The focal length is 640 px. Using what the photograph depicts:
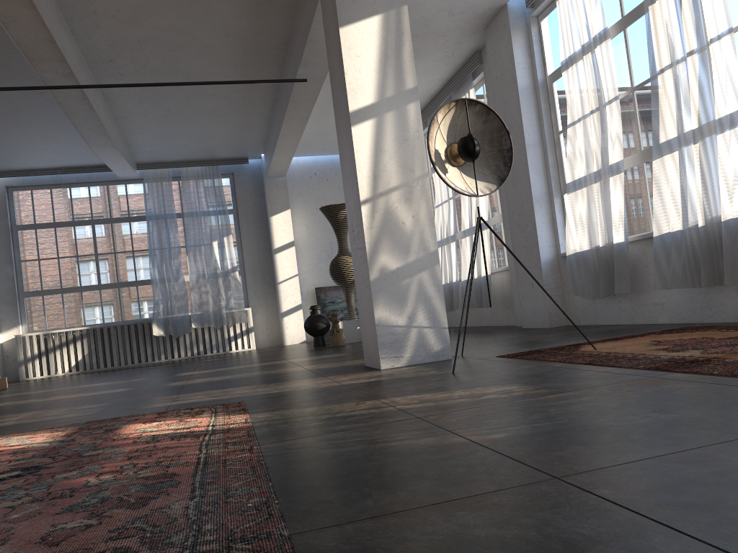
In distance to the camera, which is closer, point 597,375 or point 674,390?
point 674,390

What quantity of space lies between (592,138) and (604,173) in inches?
19.3

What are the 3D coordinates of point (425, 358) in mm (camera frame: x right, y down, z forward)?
(231, 539, 5013)

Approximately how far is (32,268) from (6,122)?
365 centimetres

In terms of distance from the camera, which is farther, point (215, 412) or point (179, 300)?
point (179, 300)

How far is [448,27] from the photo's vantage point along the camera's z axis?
8.20 metres

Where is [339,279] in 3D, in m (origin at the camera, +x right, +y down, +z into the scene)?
(-0.95, -0.18, 10.62)

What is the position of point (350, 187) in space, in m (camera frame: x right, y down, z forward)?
(-0.37, -0.84, 5.24)

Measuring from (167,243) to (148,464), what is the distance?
11409 millimetres

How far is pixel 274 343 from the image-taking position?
13.5 m

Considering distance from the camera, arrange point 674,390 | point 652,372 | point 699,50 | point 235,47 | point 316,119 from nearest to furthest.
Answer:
point 674,390
point 652,372
point 699,50
point 235,47
point 316,119

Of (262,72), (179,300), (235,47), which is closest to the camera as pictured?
(235,47)

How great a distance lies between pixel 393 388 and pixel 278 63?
6433mm

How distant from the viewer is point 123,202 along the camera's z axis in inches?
505

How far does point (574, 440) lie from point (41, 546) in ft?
4.57

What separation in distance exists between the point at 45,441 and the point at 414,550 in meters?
2.57

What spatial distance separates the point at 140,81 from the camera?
28.6 feet

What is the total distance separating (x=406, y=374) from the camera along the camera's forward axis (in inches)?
169

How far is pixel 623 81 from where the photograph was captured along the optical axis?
6357 millimetres

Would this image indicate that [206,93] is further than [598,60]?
Yes

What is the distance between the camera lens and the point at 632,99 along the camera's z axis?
6.25 m

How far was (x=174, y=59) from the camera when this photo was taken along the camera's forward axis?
26.7ft

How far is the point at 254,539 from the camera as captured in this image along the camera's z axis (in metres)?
1.33
